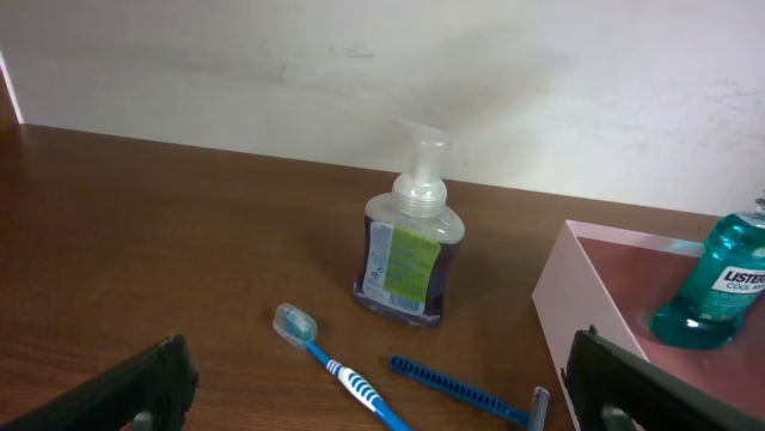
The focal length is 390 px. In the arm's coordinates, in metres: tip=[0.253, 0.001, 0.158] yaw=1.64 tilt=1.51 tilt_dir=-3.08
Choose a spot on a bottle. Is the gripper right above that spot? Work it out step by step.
Bottle: pixel (415, 229)
Spot straight below the gripper: below the picture
Error right in the picture ≈ 0.035 m
Error up in the picture ≈ 0.182 m
Picture right, in the arm's axes = (cos(yaw), sin(yaw)) = (cos(1.64), sin(1.64)) = (-0.069, 0.998)
Picture up, in the arm's axes = (-sin(yaw), cos(yaw)) = (-0.998, -0.069)
Move = error right * picture right + error up * picture up = 0.035 * (-0.069, 0.998) + 0.182 * (-0.998, -0.069) = (-0.184, 0.022) m
New position = tip + move = (0.253, 0.001) + (-0.184, 0.022) = (0.069, 0.023) m
Distance to move = sqrt((-0.184)^2 + 0.022^2) = 0.185 m
Lined up (within 0.02 m)? 0.185 >= 0.02, so no
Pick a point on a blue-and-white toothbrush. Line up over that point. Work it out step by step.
Blue-and-white toothbrush: pixel (295, 328)
Spot straight below the gripper: below the picture
Error right in the picture ≈ -0.047 m
Error up in the picture ≈ 0.152 m
Picture right, in the arm's axes = (cos(yaw), sin(yaw)) = (cos(1.64), sin(1.64)) = (-0.069, 0.998)
Picture up, in the arm's axes = (-sin(yaw), cos(yaw)) = (-0.998, -0.069)
Move = error right * picture right + error up * picture up = -0.047 * (-0.069, 0.998) + 0.152 * (-0.998, -0.069) = (-0.148, -0.057) m
New position = tip + move = (0.253, 0.001) + (-0.148, -0.057) = (0.105, -0.056) m
Distance to move = sqrt((-0.148)^2 + (-0.057)^2) = 0.159 m
Lined up before moving (within 0.02 m)? 0.159 >= 0.02, so no
